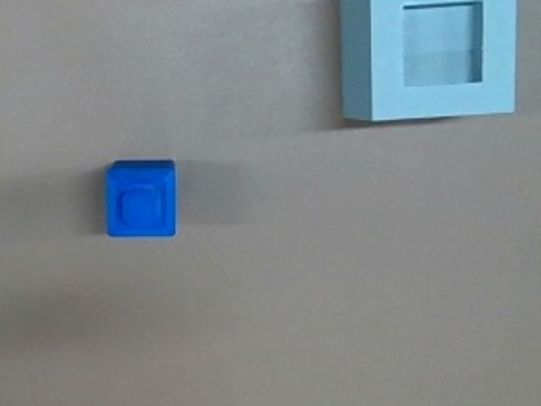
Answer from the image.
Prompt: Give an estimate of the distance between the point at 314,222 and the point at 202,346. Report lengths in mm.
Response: Looks like 130 mm.

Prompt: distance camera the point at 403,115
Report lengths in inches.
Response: Maybe 19 in.

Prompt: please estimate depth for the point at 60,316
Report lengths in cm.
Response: I'd estimate 54 cm.

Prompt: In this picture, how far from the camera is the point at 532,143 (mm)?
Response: Approximately 569 mm.

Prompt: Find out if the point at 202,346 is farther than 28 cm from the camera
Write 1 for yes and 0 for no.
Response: 1

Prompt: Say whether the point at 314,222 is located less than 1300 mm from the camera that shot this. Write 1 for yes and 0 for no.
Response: 1

